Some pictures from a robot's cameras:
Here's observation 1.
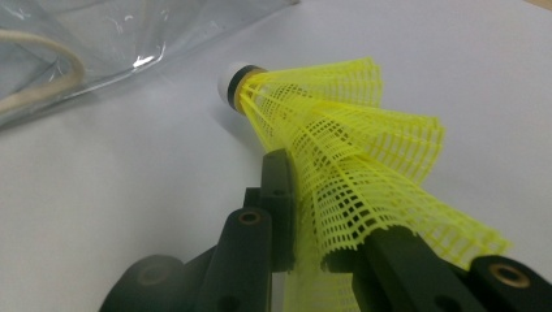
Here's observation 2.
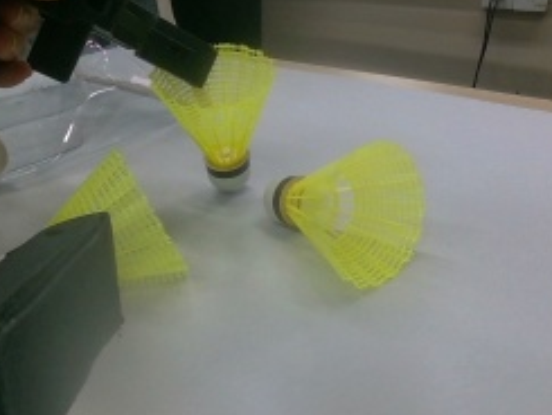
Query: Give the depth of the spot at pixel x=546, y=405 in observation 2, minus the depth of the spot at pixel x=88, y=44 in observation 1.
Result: -4.7 centimeters.
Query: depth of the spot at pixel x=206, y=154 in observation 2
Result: 28.5 centimeters.
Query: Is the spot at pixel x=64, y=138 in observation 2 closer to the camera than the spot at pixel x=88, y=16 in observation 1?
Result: No.
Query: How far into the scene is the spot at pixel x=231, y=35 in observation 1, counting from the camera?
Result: 21.9 centimeters.
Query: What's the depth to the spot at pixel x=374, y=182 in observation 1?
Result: 8.4 centimeters.
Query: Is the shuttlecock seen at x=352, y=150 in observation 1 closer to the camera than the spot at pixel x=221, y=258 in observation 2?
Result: Yes.
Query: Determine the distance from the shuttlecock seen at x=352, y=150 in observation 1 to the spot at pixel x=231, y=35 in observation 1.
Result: 16.4 centimeters.
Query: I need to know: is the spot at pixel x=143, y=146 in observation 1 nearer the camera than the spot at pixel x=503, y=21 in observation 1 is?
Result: Yes.
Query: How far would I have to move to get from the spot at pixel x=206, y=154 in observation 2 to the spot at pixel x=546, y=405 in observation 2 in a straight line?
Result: 20.5 centimeters.
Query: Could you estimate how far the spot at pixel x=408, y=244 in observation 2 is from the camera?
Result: 23.3 centimeters.
